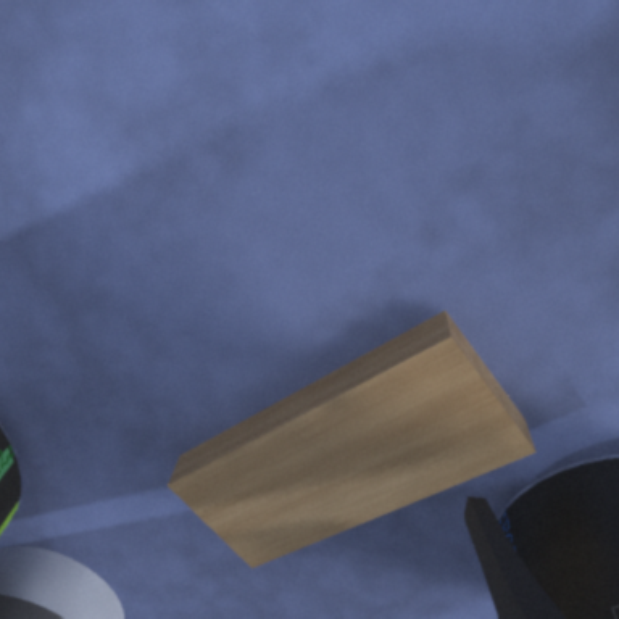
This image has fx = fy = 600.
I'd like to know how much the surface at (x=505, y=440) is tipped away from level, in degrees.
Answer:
0
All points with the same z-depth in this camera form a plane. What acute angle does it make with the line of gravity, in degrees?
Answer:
61
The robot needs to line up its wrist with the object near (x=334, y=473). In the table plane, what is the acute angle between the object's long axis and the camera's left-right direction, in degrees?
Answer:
37
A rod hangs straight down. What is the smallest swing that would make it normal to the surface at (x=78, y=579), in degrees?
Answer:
90
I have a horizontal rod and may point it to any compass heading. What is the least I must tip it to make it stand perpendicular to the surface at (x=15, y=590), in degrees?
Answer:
1
